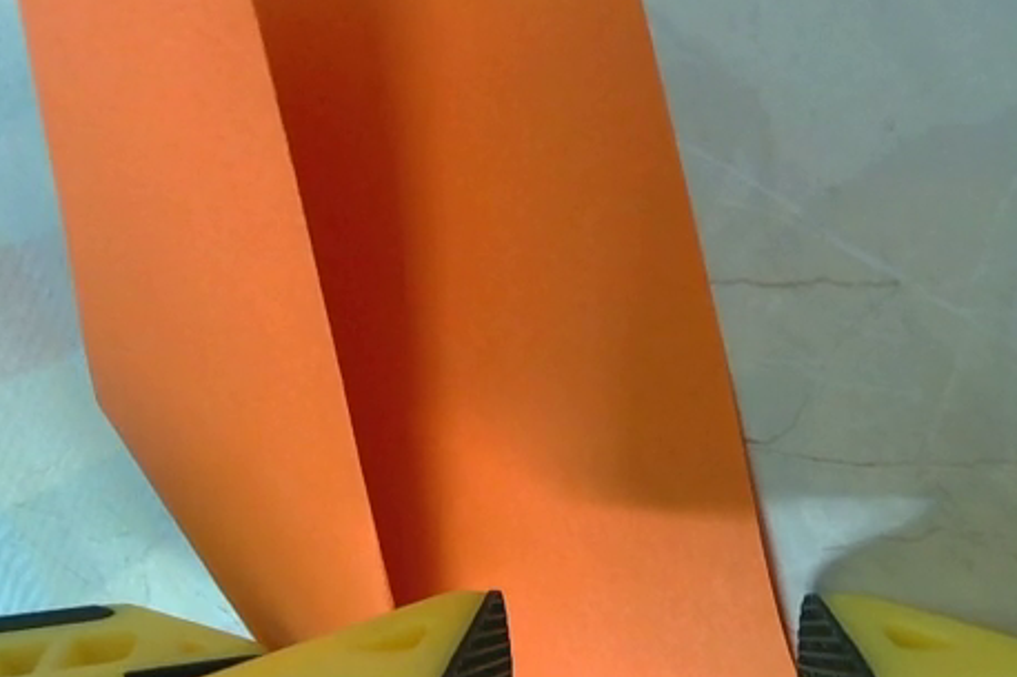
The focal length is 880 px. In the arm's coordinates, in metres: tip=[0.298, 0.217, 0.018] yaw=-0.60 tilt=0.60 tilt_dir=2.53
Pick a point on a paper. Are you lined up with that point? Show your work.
Paper: at (498, 258)
Spot straight below the gripper: (697, 587)
Offset right in the image ≈ -0.025 m
Offset up in the image ≈ 0.036 m
Image right, in the arm's axes = (cos(yaw), sin(yaw)) = (cos(-0.60), sin(-0.60)) = (0.825, -0.565)
Image up, in the arm's axes = (-sin(yaw), cos(yaw)) = (0.565, 0.825)
Move = offset right * image right + offset up * image up = -0.025 * (0.825, -0.565) + 0.036 * (0.565, 0.825) = (0.000, 0.044) m
New position = tip + move = (0.298, 0.217) + (0.000, 0.044) = (0.298, 0.261) m
Distance to move = sqrt(0.000^2 + 0.044^2) = 0.044 m
Lined up (within 0.02 m)? 0.044 >= 0.02, so no
